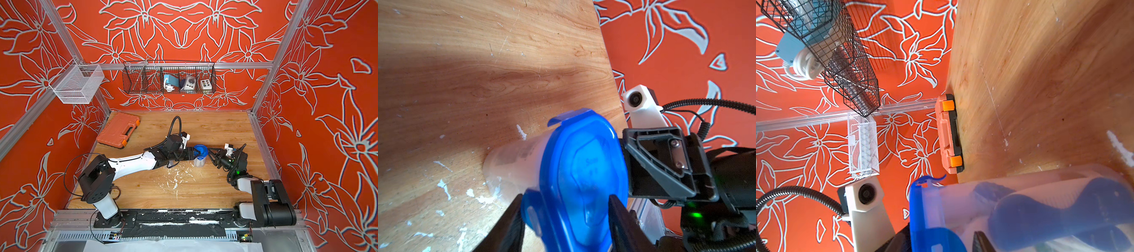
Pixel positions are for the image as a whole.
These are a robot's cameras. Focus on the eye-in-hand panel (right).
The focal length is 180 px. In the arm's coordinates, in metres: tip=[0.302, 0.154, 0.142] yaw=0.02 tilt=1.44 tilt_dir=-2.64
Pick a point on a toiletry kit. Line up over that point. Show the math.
Toiletry kit: at (1060, 218)
Going straight down, the gripper lands at: (947, 241)
Gap right in the picture: about -0.002 m
Gap up in the picture: about -0.008 m, after correcting for the viewing angle (in raw pixels, the point is above the landing spot)
Picture right, in the arm's axes = (cos(yaw), sin(yaw)) = (cos(0.02), sin(0.02)) = (1.000, 0.020)
Picture up, in the arm's axes = (-sin(yaw), cos(yaw)) = (-0.020, 1.000)
Move = gap right * picture right + gap up * picture up = -0.002 * (1.000, 0.020) + (-0.008) * (-0.020, 1.000) = (-0.002, -0.008) m
Goal = tip + move = (0.302, 0.154) + (-0.002, -0.008) = (0.300, 0.146) m
Distance to move = sqrt((-0.002)^2 + (-0.008)^2) = 0.008 m
Lined up before the move (within 0.02 m)? 0.008 < 0.02, so yes
